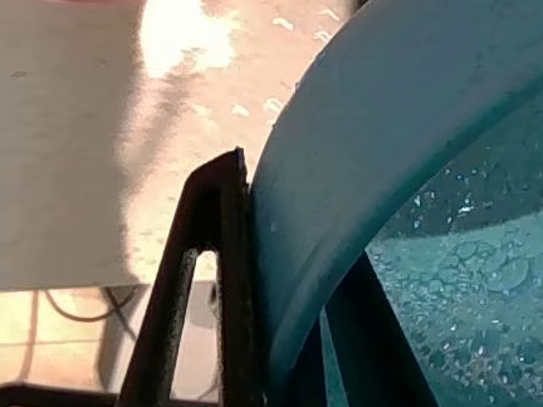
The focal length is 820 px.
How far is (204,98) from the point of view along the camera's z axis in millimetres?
344

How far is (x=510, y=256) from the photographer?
18.9 centimetres

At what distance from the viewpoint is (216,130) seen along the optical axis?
0.35 meters

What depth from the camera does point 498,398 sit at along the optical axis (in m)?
0.19

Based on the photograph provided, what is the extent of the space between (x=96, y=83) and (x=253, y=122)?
6.8 cm

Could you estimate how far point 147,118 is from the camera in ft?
1.13

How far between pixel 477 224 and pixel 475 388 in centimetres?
3.8

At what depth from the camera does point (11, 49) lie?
32.0 cm

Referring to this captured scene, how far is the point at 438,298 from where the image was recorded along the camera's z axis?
188 mm

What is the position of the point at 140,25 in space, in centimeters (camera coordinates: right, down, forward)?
(-5.3, -7.0, 32.5)

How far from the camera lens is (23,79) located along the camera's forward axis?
326 mm

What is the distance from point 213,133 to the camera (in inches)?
13.88

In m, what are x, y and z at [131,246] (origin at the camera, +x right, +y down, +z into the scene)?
(-0.064, 0.020, 0.372)

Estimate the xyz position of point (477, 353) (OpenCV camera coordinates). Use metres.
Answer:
(0.045, 0.034, 0.191)
